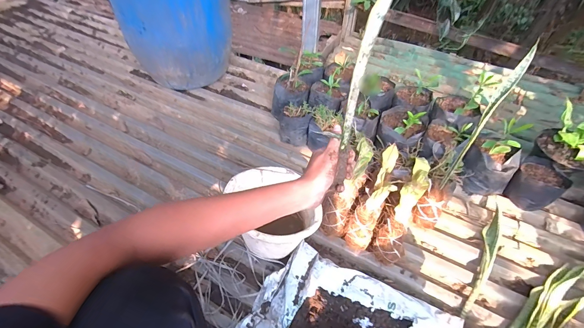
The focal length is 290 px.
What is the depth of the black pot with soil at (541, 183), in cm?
91.6
